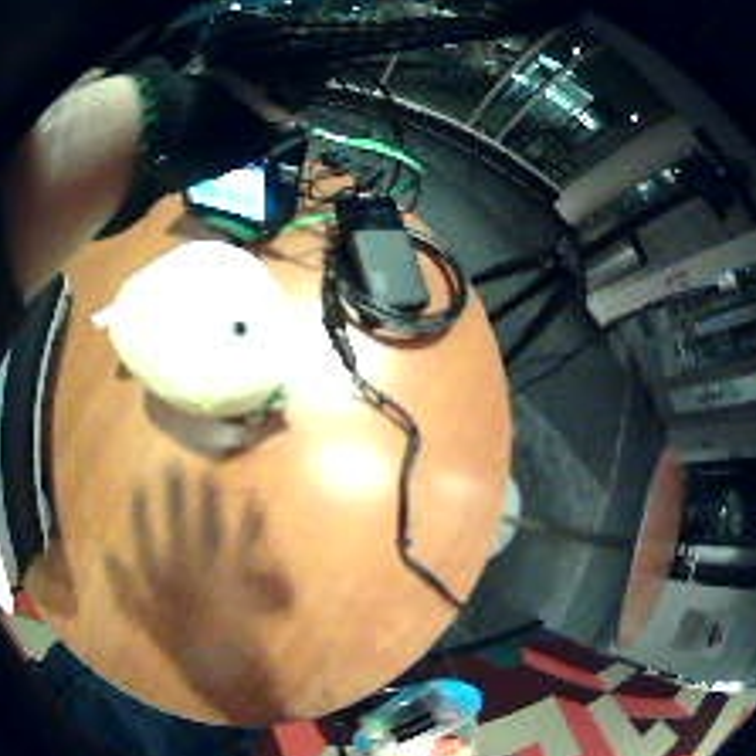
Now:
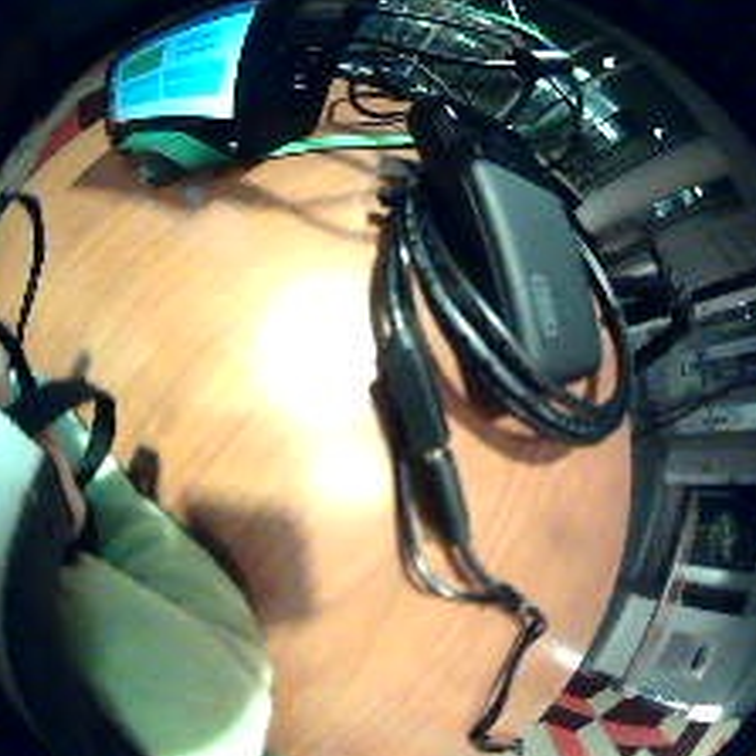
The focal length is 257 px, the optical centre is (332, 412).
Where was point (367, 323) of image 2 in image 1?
[319, 299]
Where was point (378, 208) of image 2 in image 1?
[323, 255]
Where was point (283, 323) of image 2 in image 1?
[290, 300]
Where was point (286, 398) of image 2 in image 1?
[292, 322]
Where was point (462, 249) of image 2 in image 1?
[353, 268]
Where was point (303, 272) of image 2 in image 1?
[296, 284]
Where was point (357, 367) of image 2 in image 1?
[315, 313]
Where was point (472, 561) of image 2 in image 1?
[363, 376]
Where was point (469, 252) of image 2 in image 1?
[355, 269]
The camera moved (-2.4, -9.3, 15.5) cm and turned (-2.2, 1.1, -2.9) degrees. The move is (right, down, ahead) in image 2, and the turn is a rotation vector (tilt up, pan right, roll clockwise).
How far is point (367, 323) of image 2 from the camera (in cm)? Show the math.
Same point in image 1: (319, 299)
Lens distortion: small
With the camera's turn undone = (319, 299) rotated by (2.2, -1.1, 2.9) degrees = (320, 286)
Shift in x = 320 - 367 = -47 px
Pixels from centre = 320 - 332 = -12 px
Depth = (focal length * move right - pixels from centre * move ahead) / shift = (257 * (-2.4) - (-12) * 15.5) / (-47) = (-616.8 - (-186)) / (-47) = -430.8 / (-47) = 9.2 cm
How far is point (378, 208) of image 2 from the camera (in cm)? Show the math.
Same point in image 1: (323, 255)
Lens distortion: too large to triangulate
Estimated depth ~ 9.1 cm
